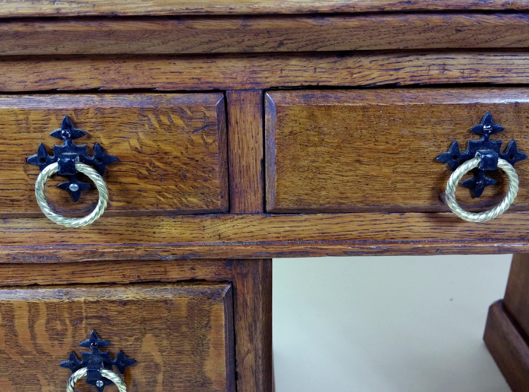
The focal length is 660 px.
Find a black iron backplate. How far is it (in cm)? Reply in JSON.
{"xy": [70, 158], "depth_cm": 52.2}
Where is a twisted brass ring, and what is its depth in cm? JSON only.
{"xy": [64, 219], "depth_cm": 52.5}
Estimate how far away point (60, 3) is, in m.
0.488
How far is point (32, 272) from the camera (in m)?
0.588
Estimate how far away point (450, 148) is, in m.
0.535
